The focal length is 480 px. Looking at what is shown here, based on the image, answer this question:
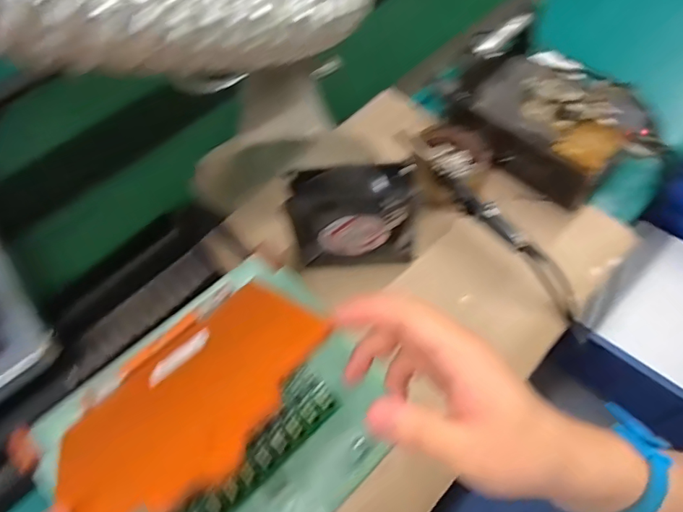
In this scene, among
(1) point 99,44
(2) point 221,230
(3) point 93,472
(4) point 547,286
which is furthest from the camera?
(2) point 221,230

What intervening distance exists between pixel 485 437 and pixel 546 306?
0.782ft

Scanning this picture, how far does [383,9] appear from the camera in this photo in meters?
0.805

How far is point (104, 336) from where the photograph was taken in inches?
19.27

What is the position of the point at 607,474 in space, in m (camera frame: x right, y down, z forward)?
(0.154, 0.126, 0.279)

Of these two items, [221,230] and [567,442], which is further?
[221,230]

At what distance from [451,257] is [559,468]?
25.6cm

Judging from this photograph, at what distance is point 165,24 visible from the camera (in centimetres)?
27.8

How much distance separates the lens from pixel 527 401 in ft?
0.910

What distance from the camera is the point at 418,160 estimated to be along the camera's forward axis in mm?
489

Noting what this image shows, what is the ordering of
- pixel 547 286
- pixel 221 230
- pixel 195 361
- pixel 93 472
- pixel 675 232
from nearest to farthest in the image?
pixel 93 472, pixel 195 361, pixel 547 286, pixel 221 230, pixel 675 232

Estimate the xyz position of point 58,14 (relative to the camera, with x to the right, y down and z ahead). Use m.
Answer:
(-0.138, -0.118, 0.233)

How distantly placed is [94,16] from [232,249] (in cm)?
29.0

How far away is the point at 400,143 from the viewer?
0.510 m

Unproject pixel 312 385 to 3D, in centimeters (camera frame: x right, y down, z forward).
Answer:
(-2.5, 11.3, 42.1)

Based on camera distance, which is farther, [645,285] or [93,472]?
[645,285]

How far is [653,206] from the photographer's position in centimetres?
112.9

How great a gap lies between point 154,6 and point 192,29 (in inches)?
1.08

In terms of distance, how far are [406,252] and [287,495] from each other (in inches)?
9.59

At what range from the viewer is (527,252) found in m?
0.445

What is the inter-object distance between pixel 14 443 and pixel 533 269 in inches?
18.35

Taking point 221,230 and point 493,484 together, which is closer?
point 493,484

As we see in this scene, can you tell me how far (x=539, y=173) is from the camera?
507 mm
